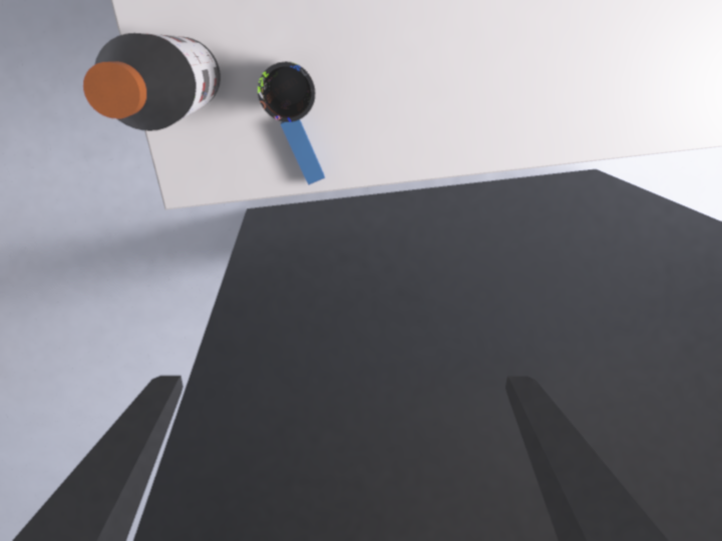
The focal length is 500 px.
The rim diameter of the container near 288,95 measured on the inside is 3.9 centimetres.
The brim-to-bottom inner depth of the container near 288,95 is 7.4 centimetres.
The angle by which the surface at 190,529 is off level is 90°.
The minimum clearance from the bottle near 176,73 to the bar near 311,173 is 6.3 centimetres.
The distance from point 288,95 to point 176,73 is 16.0 centimetres.
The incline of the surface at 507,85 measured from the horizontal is 0°.
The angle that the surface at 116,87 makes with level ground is 0°.
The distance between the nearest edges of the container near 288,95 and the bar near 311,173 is 0.7 centimetres.
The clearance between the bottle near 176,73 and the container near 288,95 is 4.0 centimetres.
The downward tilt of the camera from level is 65°.
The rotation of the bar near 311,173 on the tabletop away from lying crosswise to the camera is 68°.
